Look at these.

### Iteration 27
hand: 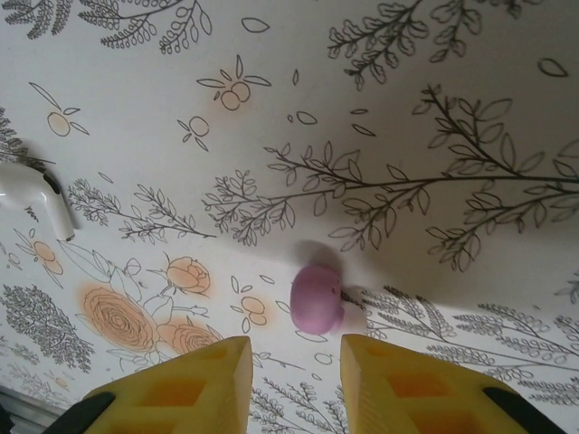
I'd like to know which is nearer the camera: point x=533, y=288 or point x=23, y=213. point x=533, y=288
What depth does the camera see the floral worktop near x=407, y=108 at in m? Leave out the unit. 0.078

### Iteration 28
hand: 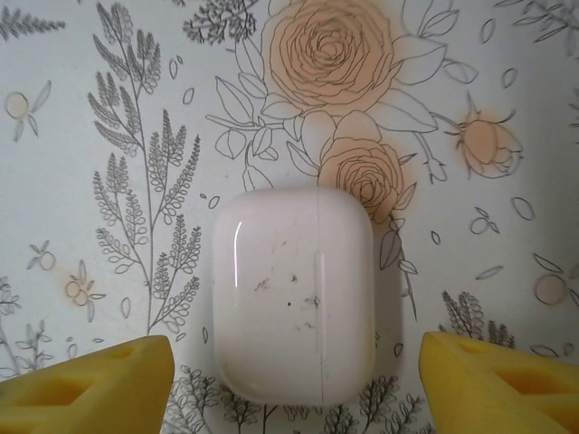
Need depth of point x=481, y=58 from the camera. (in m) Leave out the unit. 0.106
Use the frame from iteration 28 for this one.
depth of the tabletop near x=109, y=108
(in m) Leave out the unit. 0.113
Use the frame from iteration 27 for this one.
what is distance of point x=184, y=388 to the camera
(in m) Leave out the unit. 0.071

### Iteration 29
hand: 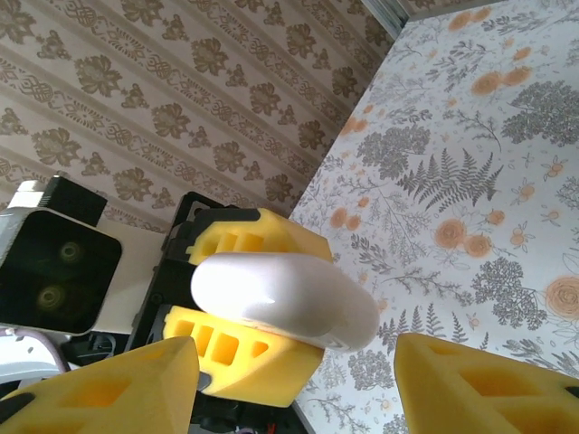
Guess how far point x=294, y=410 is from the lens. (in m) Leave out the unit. 0.515
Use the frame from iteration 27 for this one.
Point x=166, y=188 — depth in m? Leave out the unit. 0.111
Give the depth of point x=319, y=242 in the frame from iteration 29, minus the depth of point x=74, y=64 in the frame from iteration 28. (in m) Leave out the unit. 0.030

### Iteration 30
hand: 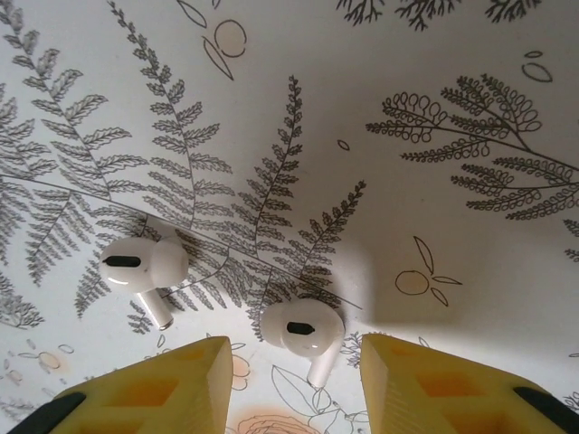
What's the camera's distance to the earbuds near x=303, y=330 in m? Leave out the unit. 0.094
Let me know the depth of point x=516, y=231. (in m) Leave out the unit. 0.081
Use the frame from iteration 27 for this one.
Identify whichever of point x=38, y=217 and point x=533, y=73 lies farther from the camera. point x=38, y=217
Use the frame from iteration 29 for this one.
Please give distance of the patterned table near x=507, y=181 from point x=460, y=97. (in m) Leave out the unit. 0.180
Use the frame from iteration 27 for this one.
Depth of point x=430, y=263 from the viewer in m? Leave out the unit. 0.095
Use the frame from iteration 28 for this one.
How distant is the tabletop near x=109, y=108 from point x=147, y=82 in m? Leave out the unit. 0.015
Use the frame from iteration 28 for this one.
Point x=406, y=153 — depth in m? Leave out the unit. 0.108
